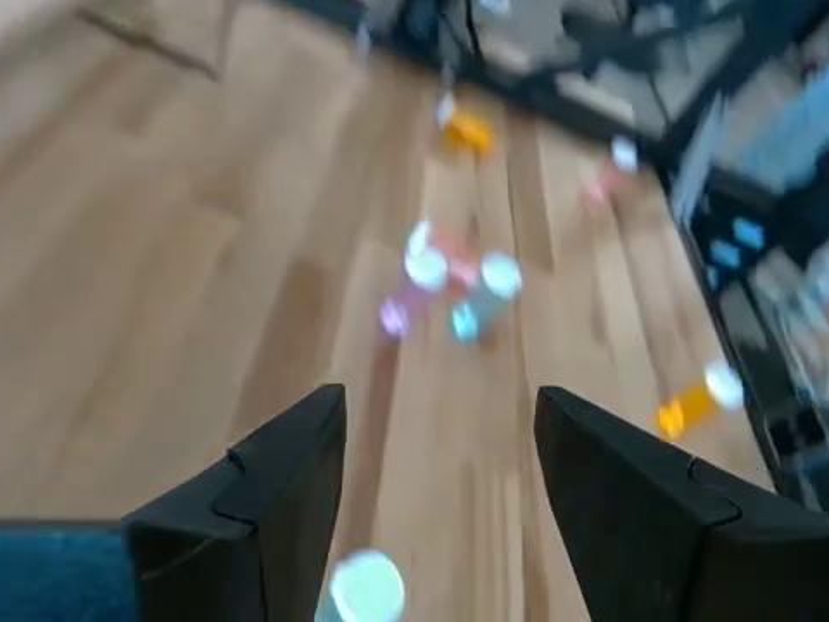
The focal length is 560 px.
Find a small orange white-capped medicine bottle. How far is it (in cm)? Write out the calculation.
Pixel: (714, 396)
Edge pixels: (658, 420), (740, 378)
Size in the image = sqrt((740 - 658)^2 + (420 - 378)^2) = 92 px
True size ≈ 6.7 cm
Depth = focal length * true size / size in the image = 560 * 6.7 / 92 = 40.8 cm
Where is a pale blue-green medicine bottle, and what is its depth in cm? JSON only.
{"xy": [475, 311], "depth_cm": 38.5}
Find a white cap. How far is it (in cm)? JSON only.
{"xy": [503, 279], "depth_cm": 35.6}
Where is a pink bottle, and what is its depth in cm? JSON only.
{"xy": [406, 303], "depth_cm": 36.5}
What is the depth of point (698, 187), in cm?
68.3
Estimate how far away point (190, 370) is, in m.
0.308
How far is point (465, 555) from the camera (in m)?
0.303
